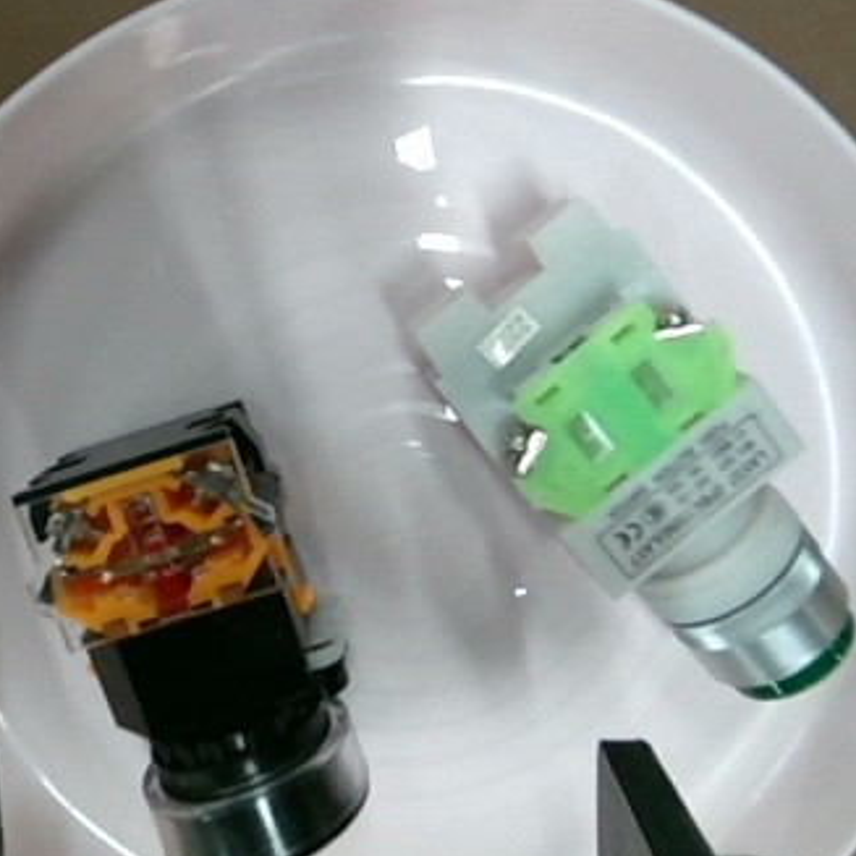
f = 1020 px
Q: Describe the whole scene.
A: Two push-button switch units lie in a round, shiny white dish. The one on the left is black and orange with a metal collar, and the one on the right is pale grey and bright green with a metal collar and a dark green end. A dark gripper finger pokes in at the bottom edge, and a brownish surface shows at the top corners.
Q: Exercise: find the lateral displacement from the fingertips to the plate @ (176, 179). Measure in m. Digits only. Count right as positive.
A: -0.018
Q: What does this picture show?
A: It shows two electrical push-button switches, one black and orange and one grey and green, lying in a white round dish.
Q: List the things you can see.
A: A white dish, a black and orange switch, a grey and green switch, and a dark gripper finger.
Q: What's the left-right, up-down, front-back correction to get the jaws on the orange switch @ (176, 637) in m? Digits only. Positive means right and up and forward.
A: -0.017, 0.025, -0.011
